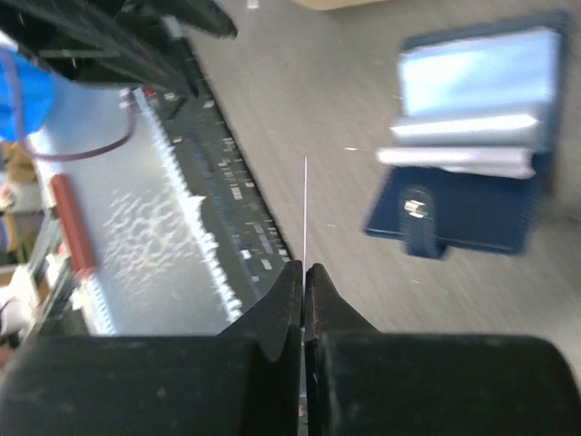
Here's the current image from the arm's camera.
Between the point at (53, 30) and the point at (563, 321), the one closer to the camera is the point at (53, 30).
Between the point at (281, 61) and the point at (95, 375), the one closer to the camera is the point at (95, 375).
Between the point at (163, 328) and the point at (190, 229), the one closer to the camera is the point at (190, 229).
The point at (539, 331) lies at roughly 24.8 cm from the camera.
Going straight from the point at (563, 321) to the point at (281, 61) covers 31.5 cm.
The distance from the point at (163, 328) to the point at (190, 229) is 17.8 cm.
